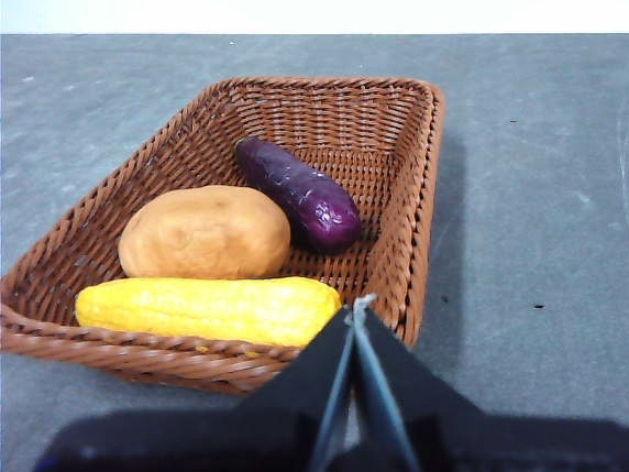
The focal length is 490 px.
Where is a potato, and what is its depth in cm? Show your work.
Pixel: (211, 232)
Edge pixels: (125, 229), (290, 233)
Apparent size = sqrt((290 - 125)^2 + (233 - 229)^2) = 165 px
Physical size ≈ 8.6 cm
Depth = focal length * physical size / apparent size = 490 * 8.6 / 165 = 25.5 cm
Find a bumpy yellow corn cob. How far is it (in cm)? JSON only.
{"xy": [284, 310], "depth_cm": 21.7}
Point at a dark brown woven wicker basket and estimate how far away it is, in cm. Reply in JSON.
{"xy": [370, 131], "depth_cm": 41.2}
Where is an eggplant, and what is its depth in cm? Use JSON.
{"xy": [321, 210], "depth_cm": 28.8}
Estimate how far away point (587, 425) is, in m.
0.057
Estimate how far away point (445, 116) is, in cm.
49.1
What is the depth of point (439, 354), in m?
0.262
